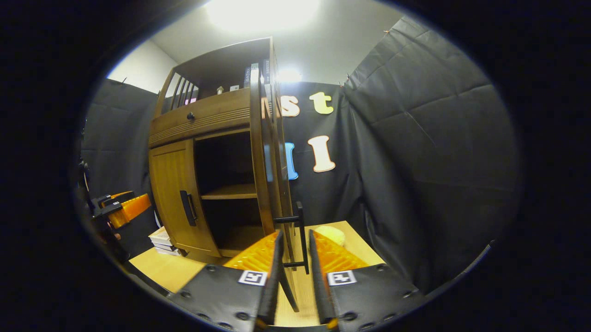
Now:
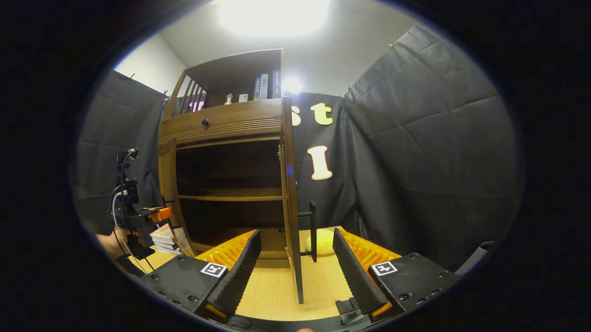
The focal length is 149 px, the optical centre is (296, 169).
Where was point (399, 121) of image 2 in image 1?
[404, 106]
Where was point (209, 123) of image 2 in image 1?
[195, 117]
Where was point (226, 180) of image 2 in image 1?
[221, 176]
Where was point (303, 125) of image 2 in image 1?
[302, 115]
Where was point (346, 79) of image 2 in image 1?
[345, 67]
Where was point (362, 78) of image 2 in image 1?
[361, 65]
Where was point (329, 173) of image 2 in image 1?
[332, 164]
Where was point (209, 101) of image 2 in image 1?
[201, 96]
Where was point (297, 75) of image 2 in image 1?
[295, 67]
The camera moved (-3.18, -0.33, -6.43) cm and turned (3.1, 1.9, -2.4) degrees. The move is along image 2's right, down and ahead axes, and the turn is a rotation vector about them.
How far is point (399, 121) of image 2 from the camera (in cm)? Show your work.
Same point in image 1: (404, 106)
Lens distortion: too large to triangulate
Estimated depth ≈ 62.5 cm
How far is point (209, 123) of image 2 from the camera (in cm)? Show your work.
Same point in image 1: (195, 117)
Lens distortion: too large to triangulate
Estimated depth ≈ 46.1 cm
